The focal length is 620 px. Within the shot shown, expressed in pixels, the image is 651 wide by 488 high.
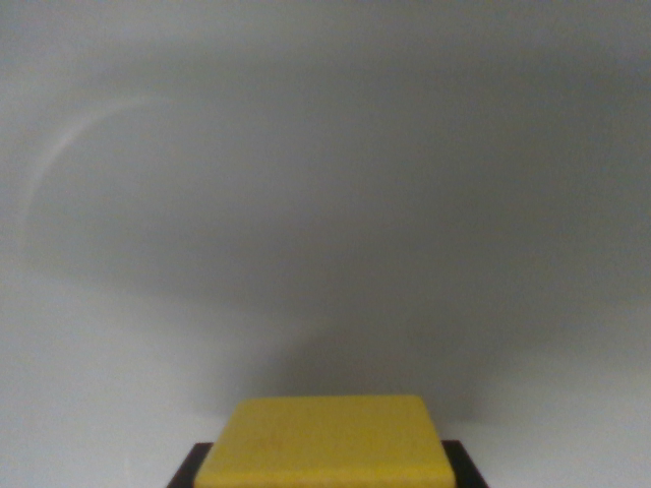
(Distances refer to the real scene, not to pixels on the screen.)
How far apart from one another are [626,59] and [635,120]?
0.050 feet

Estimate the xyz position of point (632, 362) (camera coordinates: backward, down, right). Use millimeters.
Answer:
(-161, 29, 77)

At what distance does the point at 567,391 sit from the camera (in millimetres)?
162

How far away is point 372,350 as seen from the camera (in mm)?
163

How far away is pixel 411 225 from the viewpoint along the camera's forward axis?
0.161 meters

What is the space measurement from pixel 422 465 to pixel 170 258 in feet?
0.280

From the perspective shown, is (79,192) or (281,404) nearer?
(281,404)

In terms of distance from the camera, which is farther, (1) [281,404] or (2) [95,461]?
(2) [95,461]

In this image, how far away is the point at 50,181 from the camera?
0.537ft

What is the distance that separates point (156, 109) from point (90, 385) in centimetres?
7.5

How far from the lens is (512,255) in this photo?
16.0 centimetres

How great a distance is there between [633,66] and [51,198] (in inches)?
5.96

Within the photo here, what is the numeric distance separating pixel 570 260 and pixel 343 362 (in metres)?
0.064

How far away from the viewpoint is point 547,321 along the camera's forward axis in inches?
6.34

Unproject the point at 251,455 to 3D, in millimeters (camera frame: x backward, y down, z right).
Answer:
(-120, 39, -15)

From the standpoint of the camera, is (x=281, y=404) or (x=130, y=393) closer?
(x=281, y=404)

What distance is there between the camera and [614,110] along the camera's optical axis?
15.6 centimetres

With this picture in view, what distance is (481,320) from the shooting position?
0.530 feet

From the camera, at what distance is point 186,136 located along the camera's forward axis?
16.1 centimetres

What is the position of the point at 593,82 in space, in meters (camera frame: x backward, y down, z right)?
(-0.156, -0.042, 0.066)
